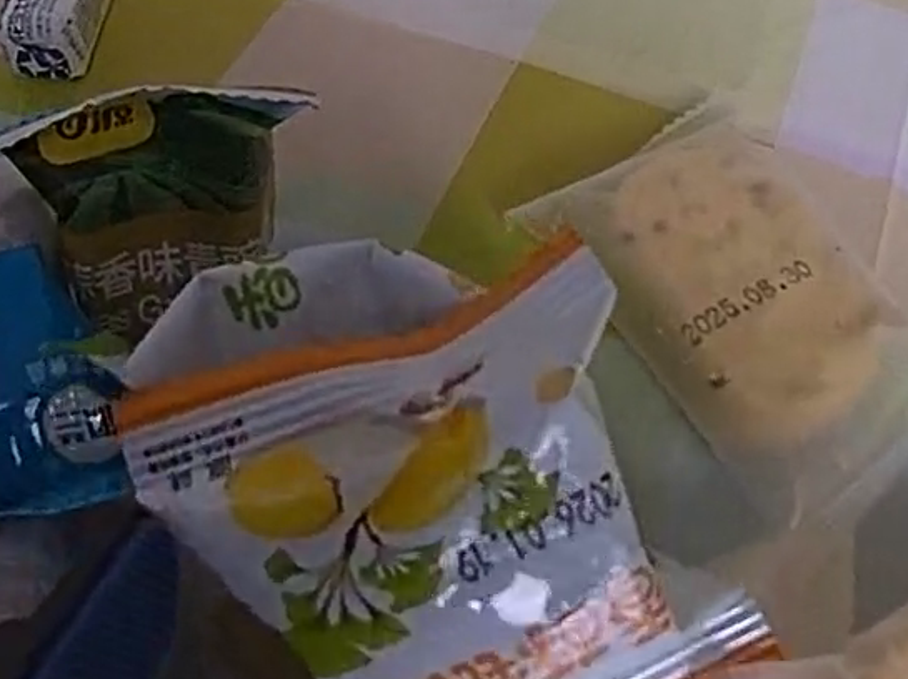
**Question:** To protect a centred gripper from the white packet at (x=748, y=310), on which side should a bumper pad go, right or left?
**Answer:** right

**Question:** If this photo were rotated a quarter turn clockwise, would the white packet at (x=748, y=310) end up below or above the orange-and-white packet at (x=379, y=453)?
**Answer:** below

